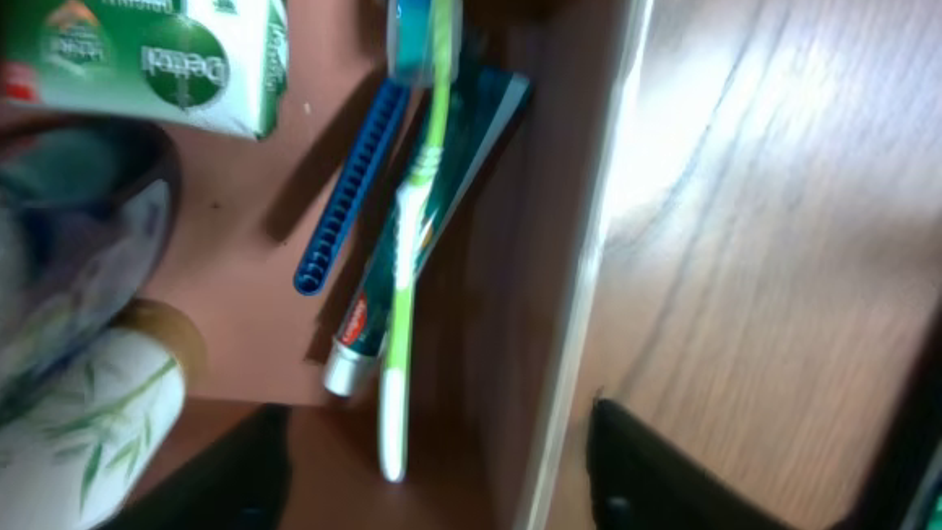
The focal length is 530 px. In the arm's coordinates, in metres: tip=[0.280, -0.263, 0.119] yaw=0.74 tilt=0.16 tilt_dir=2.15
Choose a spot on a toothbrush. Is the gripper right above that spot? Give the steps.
Toothbrush: at (413, 192)
Spot straight below the gripper: (418, 256)
Offset right in the picture ≈ -0.002 m
Offset up in the picture ≈ 0.023 m
Picture right, in the arm's axes = (cos(yaw), sin(yaw)) = (cos(0.74), sin(0.74)) = (0.738, 0.674)
Picture up, in the arm's axes = (-sin(yaw), cos(yaw)) = (-0.674, 0.738)
Move = offset right × picture right + offset up × picture up = -0.002 × (0.738, 0.674) + 0.023 × (-0.674, 0.738) = (-0.017, 0.016) m
Target = tip + move = (0.280, -0.263) + (-0.017, 0.016) = (0.263, -0.247) m
Distance to move = √((-0.017)² + 0.016²) = 0.023 m
Lined up (within 0.02 m)? 0.023 ≥ 0.02, so no
